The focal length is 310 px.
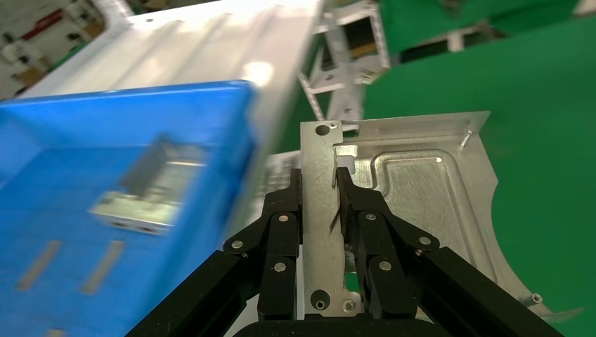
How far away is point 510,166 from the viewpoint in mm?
481

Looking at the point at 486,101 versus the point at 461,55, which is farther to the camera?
the point at 461,55

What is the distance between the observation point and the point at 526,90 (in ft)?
1.875

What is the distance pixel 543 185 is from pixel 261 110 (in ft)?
1.372

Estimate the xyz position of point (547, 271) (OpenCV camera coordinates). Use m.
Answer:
(0.303, 0.121, 0.369)

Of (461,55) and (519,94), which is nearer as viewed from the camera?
(519,94)

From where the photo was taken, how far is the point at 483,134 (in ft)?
1.776

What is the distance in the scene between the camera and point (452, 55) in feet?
2.403

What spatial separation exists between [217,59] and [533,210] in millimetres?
546

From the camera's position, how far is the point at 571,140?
1.547ft

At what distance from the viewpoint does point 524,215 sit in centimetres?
42.3

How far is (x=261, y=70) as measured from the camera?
444 mm

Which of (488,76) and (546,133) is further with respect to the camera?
(488,76)

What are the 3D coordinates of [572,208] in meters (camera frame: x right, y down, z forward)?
(0.367, 0.048, 0.407)

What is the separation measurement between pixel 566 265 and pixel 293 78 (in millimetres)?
406

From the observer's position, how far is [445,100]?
63.5 centimetres

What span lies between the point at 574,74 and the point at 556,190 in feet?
0.899

